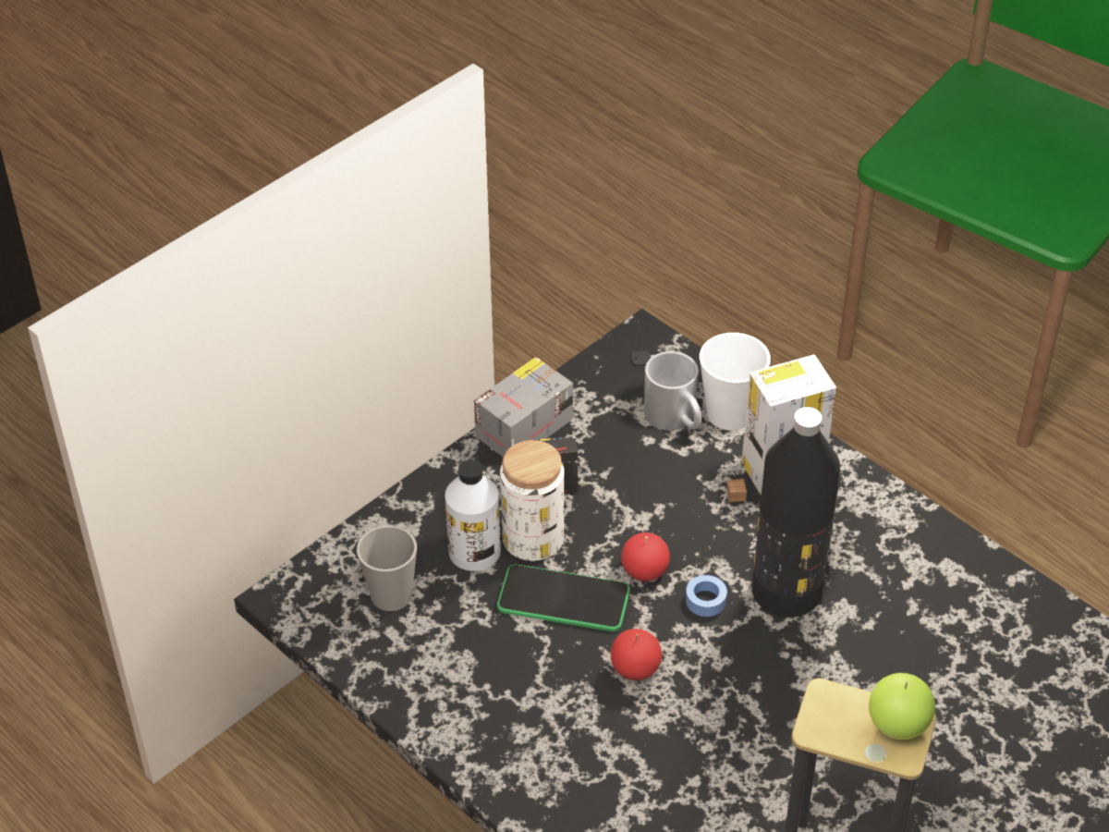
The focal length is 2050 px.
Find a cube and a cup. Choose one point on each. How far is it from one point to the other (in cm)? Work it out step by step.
Cube: at (737, 490), depth ≈ 264.2 cm
Cup: at (730, 376), depth ≈ 276.4 cm
Difference in the image plane ≈ 14.9 cm
Depth difference = 276.4 - 264.2 = 12.2 cm
Distance = √(difference in the image plane² + depth difference²) = √(14.9² + 12.2²) = 19.3 cm
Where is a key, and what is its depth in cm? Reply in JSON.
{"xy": [640, 358], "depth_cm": 283.5}
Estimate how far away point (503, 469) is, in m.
2.505
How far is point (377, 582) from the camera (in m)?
2.487
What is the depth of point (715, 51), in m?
4.573
